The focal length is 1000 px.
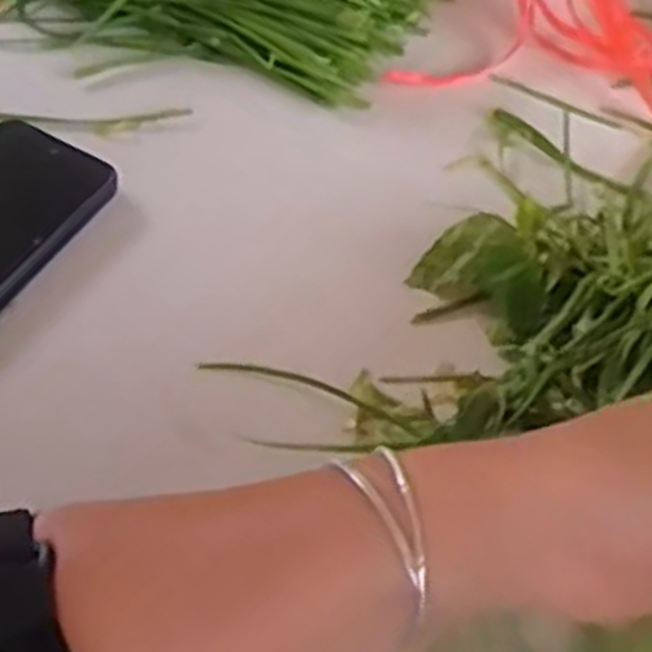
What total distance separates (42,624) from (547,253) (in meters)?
0.284

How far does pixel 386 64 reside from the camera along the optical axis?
58.0 centimetres

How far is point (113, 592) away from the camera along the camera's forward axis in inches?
11.84

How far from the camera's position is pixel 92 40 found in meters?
0.569

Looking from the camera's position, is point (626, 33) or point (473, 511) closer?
point (473, 511)

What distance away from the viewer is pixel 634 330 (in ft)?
1.376

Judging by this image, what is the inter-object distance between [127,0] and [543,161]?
0.254 m

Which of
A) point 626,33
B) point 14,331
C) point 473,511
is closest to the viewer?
point 473,511

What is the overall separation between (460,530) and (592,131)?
0.322m

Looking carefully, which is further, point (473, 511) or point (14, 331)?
point (14, 331)

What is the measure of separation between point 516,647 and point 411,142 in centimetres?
27.3

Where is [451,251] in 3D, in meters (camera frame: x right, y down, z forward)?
(0.061, -0.037, 0.491)

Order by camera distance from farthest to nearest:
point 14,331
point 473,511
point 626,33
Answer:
point 626,33 → point 14,331 → point 473,511

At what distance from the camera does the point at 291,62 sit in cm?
55.8

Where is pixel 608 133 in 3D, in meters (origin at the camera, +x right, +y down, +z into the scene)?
(0.157, -0.108, 0.565)

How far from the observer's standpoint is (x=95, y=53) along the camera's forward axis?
0.564 meters

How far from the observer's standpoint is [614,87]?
0.586 metres

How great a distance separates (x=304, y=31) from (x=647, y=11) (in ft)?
0.771

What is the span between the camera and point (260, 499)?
1.040ft

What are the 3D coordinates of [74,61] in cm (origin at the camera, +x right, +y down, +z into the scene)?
(-14.5, -15.3, 56.3)

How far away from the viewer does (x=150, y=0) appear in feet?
1.852

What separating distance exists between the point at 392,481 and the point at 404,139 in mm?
278

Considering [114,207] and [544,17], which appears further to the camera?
[544,17]
